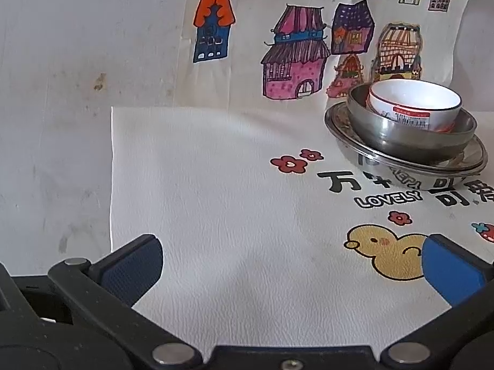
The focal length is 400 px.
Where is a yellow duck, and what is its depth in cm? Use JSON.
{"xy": [387, 249], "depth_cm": 26.4}
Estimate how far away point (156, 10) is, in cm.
37.8
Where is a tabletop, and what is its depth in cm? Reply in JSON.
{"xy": [234, 201], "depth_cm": 29.2}
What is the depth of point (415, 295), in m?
0.23
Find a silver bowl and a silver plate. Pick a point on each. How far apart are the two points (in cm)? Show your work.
Silver bowl: pixel (412, 134), depth: about 32.6 cm
Silver plate: pixel (406, 159), depth: about 33.3 cm
Offset across the image: about 2.2 cm
Depth offset = 33.3 - 32.6 = 0.7 cm
Straight-line distance = sqrt(offset across the image^2 + depth offset^2) = sqrt(2.2^2 + 0.7^2) = 2.3 cm
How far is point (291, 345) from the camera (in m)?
0.18
